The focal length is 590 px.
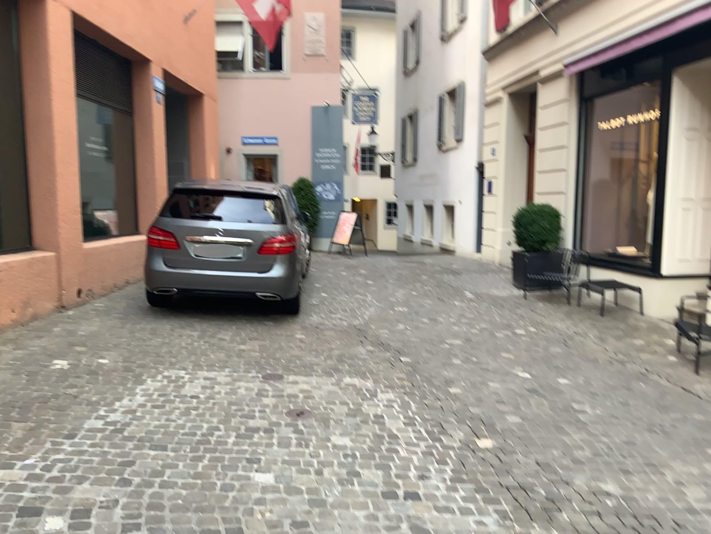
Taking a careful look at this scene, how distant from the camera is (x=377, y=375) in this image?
4945 millimetres

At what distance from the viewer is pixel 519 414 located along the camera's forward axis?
432 centimetres

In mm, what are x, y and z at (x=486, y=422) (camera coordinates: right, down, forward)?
(952, 1083, 4113)

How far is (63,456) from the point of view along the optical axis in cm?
306

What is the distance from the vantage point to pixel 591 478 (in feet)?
11.2

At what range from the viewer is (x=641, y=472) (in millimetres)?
3543

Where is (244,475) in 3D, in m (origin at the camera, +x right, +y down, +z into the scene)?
(-0.55, 1.08, 3.06)

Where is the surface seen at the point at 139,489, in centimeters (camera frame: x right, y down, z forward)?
(-100, 106, 281)

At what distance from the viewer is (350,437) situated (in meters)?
3.68

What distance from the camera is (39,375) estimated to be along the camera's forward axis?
425cm

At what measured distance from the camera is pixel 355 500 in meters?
2.91

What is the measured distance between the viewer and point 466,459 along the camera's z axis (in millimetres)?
3521

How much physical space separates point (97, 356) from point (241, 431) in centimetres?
189

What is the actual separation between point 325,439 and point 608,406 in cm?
242
